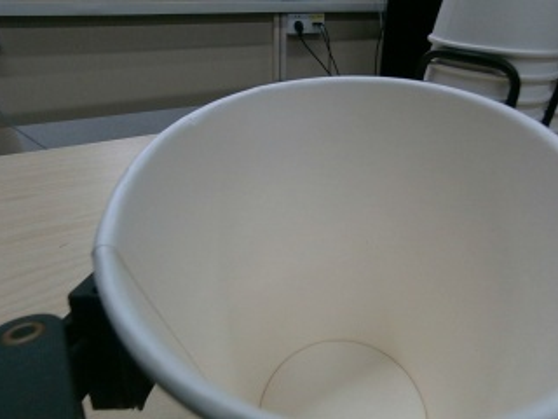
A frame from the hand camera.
### Where along the depth axis is the spot at pixel x=335, y=278, counting from the camera? Use a full sentence.
By my estimate, the spot at pixel x=335, y=278 is 0.16 meters from the camera.

### Say the depth of the spot at pixel x=142, y=116. Use a full sentence.
The z-distance from the camera to the spot at pixel x=142, y=116 is 1.55 meters.

### For this image, is the spot at pixel x=326, y=41 less than 3 meters away from the camera?
Yes

